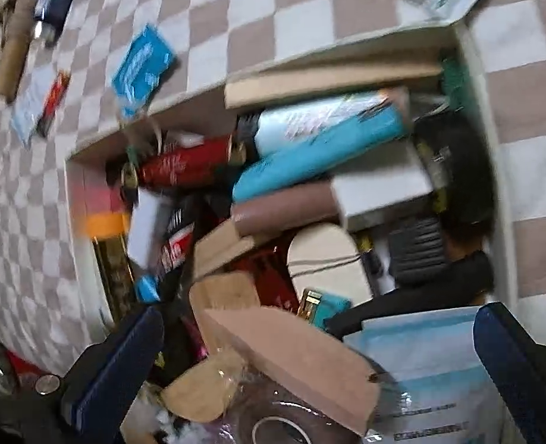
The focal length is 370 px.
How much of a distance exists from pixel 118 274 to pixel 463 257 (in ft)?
0.680

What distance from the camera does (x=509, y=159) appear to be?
146mm

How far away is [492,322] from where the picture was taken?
9.0 centimetres

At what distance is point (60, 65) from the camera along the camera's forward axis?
1.220ft

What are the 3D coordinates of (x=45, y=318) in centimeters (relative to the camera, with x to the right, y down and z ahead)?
(-26.8, 11.4, 35.8)

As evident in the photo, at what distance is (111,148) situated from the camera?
0.804ft

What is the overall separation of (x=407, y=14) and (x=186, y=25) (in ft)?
0.581

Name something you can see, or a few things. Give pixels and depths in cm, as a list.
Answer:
- box [498, 208]: 11.9 cm
- wooden block [298, 366]: 13.2 cm
- tape rolls [281, 438]: 14.2 cm

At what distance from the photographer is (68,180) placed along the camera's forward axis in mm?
246

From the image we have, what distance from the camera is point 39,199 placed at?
1.192 feet

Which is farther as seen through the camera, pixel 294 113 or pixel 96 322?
pixel 96 322

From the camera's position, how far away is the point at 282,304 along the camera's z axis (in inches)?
7.00

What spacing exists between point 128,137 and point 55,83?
0.256 metres

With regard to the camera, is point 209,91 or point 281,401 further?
point 209,91

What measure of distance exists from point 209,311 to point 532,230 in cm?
15.5

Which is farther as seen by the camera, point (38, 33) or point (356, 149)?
point (38, 33)

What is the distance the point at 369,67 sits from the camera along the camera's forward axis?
0.143 meters

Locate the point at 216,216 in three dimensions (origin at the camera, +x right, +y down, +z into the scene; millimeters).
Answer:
(-32, -3, 202)
